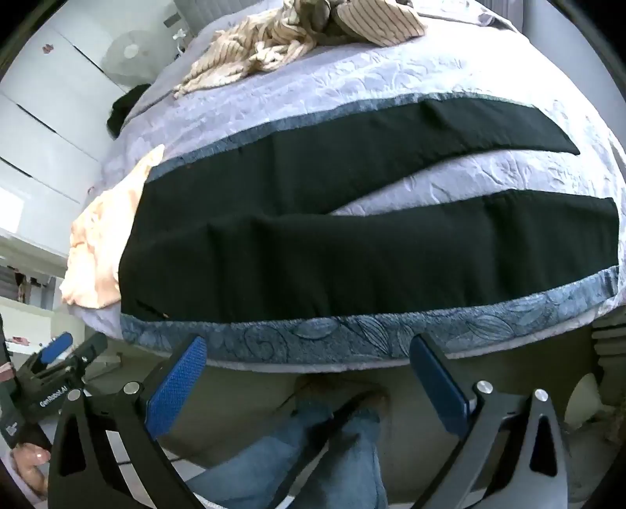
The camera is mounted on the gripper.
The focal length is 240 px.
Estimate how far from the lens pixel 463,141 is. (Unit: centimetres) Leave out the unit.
23
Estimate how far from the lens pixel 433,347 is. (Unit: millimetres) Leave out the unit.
91
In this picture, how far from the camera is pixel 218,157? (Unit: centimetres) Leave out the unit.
36
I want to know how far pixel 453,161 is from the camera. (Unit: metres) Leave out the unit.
0.23
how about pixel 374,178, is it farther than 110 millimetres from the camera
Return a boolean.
True
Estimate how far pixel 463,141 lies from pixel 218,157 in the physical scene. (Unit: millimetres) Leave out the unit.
374
